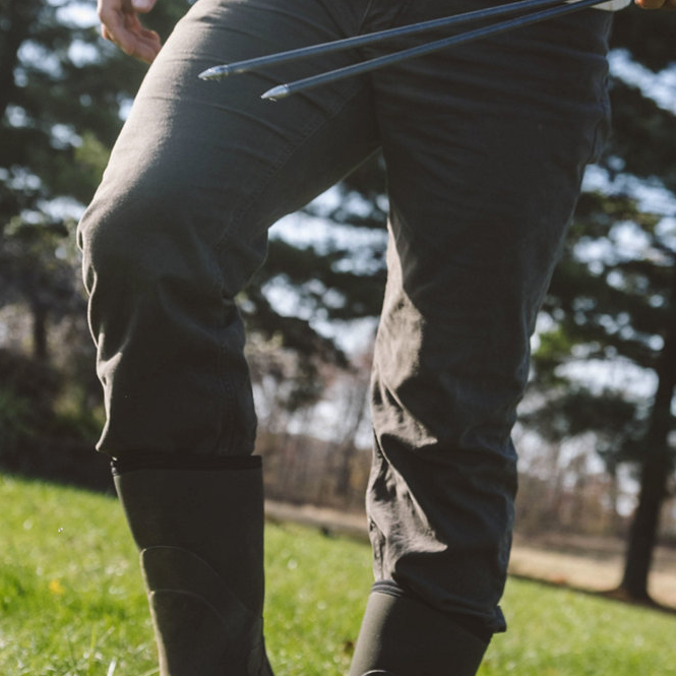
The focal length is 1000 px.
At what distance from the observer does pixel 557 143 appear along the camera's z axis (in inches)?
55.1

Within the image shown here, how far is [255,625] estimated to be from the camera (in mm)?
1327

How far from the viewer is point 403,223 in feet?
4.61

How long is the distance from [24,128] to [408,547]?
50.8ft

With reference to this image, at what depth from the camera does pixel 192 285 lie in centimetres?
123

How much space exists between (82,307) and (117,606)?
750 cm

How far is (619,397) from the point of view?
44.3 ft

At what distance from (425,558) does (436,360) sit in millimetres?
265

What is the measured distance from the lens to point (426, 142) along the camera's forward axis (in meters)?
1.38

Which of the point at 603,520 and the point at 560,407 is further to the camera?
the point at 603,520

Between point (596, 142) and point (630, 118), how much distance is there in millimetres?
11791

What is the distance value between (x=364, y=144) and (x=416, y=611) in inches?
26.0

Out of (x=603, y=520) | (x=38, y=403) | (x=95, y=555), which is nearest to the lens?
(x=95, y=555)

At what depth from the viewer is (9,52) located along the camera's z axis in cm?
1638

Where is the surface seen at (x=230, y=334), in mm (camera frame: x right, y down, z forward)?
(-138, -3, 1299)

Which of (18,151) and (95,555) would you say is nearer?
(95,555)

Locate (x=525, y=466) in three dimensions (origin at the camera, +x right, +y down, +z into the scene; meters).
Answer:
(6.30, 4.32, 33.44)

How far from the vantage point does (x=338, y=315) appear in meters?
13.1

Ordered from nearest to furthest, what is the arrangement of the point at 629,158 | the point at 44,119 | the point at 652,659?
the point at 652,659
the point at 629,158
the point at 44,119

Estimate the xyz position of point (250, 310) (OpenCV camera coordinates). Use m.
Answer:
(-1.12, -0.35, 13.00)

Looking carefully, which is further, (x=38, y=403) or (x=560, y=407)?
(x=560, y=407)

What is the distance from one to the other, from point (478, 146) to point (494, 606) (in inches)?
24.9

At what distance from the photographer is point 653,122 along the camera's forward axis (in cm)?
1193
